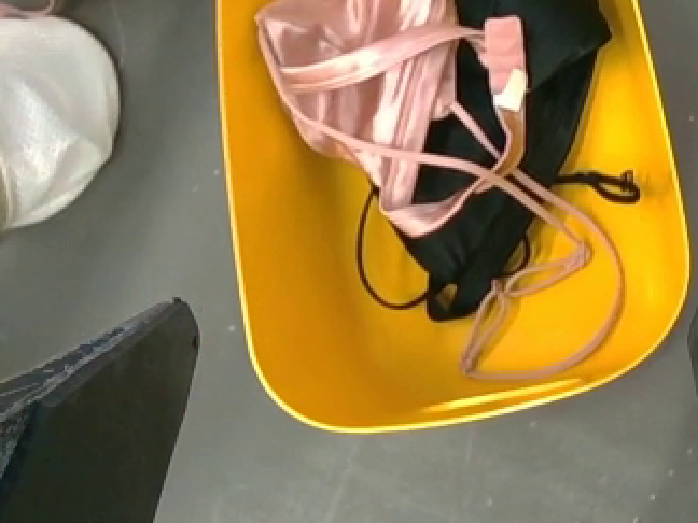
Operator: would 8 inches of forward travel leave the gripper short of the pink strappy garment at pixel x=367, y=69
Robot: yes
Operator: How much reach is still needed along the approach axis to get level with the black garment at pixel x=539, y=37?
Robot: 11 inches
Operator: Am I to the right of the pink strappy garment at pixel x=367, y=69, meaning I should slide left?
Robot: yes
